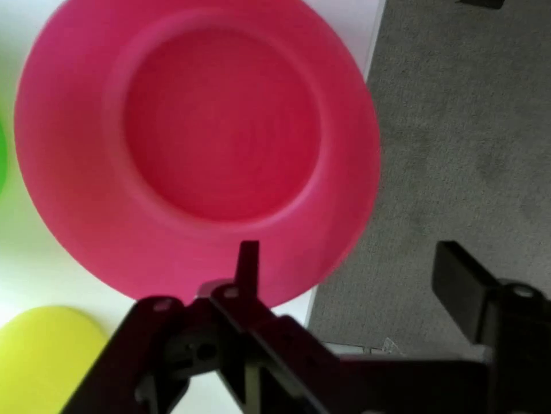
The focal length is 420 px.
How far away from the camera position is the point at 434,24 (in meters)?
0.856

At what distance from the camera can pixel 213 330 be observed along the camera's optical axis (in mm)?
114

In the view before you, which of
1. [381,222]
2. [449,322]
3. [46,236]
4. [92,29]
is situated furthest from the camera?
[449,322]

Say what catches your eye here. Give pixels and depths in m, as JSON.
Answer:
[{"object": "yellow cup", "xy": [20, 365], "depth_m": 0.179}, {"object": "pink bowl", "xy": [222, 127], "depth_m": 0.179}, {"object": "table", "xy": [5, 273], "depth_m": 0.216}]

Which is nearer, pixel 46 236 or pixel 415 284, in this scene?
pixel 46 236

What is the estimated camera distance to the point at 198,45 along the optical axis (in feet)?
0.545

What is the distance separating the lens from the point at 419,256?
1.062 metres

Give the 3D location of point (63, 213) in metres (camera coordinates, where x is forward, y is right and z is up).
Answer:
(0.177, -0.090, -0.003)

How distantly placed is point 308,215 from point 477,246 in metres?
0.990

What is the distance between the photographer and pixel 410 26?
86.1 cm

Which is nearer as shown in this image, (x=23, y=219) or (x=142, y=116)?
(x=142, y=116)

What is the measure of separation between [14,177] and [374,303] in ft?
3.434

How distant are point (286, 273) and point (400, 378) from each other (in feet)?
0.304

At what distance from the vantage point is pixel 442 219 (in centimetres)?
101.9

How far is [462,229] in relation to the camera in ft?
3.368

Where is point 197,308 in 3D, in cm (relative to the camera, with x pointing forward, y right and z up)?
(12.0, -2.2, -2.9)

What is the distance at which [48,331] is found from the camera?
0.202 meters

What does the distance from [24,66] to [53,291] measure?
113mm
